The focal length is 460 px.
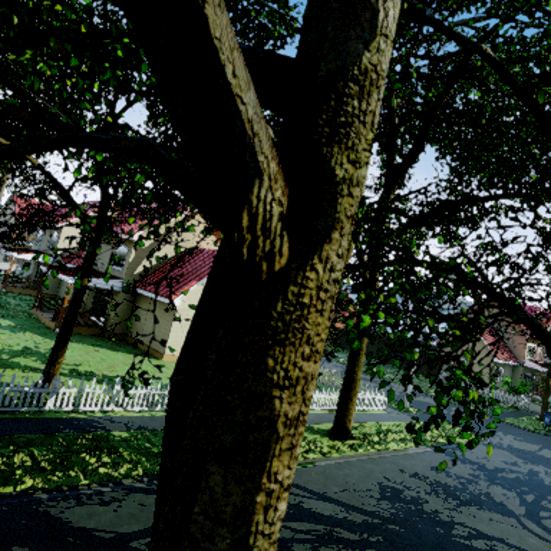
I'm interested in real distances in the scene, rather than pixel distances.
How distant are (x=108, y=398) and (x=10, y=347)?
8.06 meters

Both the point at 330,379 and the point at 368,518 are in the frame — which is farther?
the point at 330,379

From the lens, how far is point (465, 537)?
13025 millimetres

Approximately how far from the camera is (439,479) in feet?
56.5

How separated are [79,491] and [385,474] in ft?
33.2

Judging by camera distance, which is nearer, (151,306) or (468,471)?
(468,471)

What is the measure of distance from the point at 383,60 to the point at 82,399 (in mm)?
15766

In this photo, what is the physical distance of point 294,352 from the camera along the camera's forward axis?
6.61 feet

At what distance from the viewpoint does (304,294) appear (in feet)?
6.67

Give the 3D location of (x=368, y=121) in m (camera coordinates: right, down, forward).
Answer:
(0.46, -0.76, 2.16)

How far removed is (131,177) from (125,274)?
2228 cm

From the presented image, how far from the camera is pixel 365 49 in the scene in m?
2.08

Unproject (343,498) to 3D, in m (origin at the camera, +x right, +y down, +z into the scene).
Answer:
(2.00, 6.34, 13.76)

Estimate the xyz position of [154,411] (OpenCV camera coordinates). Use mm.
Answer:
(-4309, 4782, 17208)

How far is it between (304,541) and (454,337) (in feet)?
20.6

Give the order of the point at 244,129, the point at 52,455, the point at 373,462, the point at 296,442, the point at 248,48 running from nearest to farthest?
1. the point at 244,129
2. the point at 296,442
3. the point at 248,48
4. the point at 52,455
5. the point at 373,462

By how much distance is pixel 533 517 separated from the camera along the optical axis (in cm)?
1562

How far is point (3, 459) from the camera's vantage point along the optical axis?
449 inches

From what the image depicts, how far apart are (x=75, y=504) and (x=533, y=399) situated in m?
47.4

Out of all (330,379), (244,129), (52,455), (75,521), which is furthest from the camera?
(330,379)

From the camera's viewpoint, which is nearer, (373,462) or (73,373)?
(373,462)

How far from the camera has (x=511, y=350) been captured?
48.4 metres

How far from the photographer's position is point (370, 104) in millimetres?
2154
